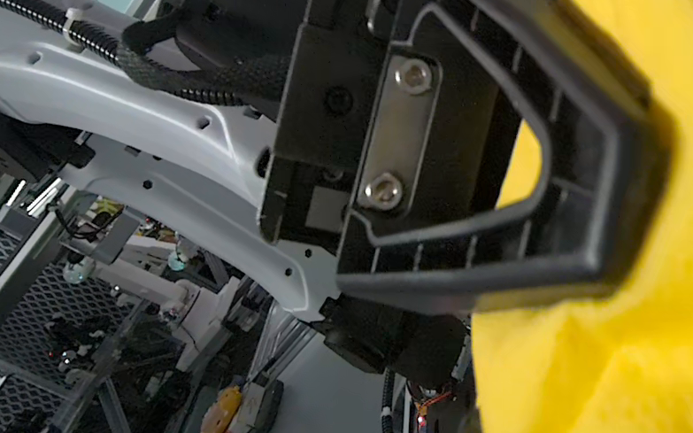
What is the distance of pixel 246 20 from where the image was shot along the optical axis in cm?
19.8

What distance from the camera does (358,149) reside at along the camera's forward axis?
14.3cm

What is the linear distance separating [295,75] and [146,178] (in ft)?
1.011

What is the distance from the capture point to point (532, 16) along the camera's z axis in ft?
0.243

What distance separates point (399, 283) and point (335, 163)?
1.91 inches

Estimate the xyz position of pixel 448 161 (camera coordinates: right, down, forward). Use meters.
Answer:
(0.019, -0.010, 0.111)

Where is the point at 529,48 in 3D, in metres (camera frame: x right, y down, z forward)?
(0.023, -0.020, 0.070)

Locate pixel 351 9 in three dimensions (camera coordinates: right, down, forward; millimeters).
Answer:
(1, -45, 137)

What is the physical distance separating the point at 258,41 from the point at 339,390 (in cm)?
62.7

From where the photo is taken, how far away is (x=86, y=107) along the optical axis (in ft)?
1.151

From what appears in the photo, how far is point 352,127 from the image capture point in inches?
5.61

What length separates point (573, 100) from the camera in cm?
6.1

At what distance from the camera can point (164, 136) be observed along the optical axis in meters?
0.331

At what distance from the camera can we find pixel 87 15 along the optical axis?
1.168ft

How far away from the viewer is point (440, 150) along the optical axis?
111mm
